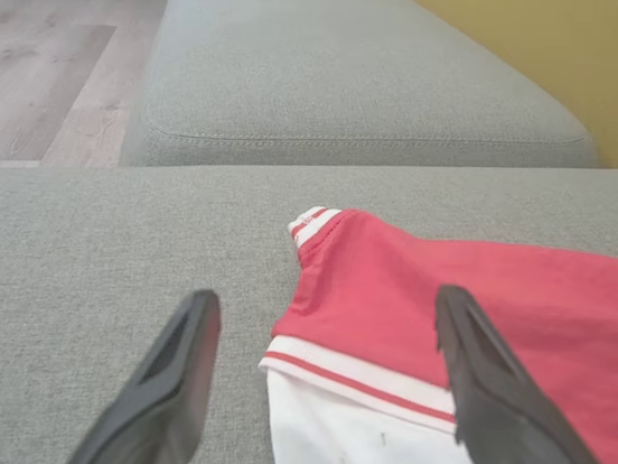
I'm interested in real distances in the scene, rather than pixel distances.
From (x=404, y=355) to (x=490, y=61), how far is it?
72.1 cm

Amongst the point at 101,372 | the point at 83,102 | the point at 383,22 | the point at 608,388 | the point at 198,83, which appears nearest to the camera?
the point at 608,388

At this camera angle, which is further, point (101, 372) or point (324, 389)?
point (101, 372)

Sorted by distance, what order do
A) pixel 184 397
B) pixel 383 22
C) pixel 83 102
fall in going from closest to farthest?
pixel 184 397
pixel 383 22
pixel 83 102

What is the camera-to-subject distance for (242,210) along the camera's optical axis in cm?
35.8

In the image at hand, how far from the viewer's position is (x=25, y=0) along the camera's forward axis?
2561 millimetres

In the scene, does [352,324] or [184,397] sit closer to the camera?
[184,397]

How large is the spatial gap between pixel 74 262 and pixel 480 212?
0.255 m

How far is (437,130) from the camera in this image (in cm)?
60.8

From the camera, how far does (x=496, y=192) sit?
1.313ft

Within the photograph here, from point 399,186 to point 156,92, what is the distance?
1.225ft

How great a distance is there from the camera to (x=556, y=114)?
68.0 cm

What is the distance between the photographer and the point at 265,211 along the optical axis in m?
0.357

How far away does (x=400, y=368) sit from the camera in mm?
214

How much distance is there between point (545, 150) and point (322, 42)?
0.331 metres

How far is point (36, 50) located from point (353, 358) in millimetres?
2044

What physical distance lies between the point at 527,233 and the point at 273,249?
0.162 metres

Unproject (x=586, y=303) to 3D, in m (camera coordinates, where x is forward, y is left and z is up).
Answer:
(0.226, -0.118, -0.030)

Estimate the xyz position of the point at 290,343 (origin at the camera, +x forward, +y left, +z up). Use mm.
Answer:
(222, 7, -46)

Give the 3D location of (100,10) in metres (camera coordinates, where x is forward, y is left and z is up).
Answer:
(2.495, 0.932, 0.989)

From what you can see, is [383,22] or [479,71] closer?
[479,71]

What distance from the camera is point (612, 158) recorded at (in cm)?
70.0

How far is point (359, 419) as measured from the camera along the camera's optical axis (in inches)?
7.79
